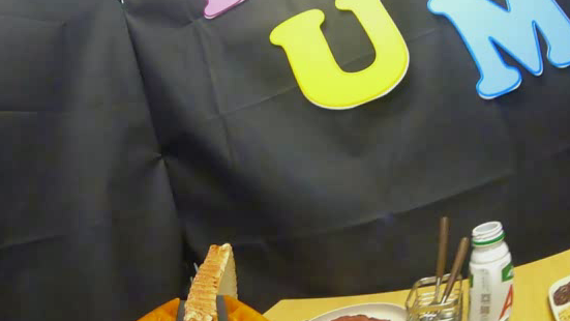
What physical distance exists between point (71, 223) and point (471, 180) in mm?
836

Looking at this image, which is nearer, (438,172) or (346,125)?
(438,172)

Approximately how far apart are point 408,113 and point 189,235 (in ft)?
2.122

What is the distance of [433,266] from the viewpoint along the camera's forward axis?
2.027 feet

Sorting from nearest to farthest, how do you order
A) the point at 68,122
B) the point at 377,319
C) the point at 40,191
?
the point at 377,319, the point at 40,191, the point at 68,122

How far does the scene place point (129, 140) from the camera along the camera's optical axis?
31.19 inches

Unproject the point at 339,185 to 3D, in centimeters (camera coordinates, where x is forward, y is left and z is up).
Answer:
(70.9, -11.9, -6.1)

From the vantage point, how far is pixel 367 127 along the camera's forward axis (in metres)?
0.687

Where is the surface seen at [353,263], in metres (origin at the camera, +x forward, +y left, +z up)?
(0.693, -0.160, -0.255)

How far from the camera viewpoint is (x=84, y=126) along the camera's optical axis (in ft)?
2.276

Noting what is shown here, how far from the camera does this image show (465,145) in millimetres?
600

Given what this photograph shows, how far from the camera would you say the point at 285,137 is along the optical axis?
757 millimetres

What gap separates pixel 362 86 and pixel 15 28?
888 mm

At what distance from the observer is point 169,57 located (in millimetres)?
869

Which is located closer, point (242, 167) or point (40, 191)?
point (40, 191)

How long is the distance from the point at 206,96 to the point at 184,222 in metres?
0.390

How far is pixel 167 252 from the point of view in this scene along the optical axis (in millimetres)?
769

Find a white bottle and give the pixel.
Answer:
(489, 290)
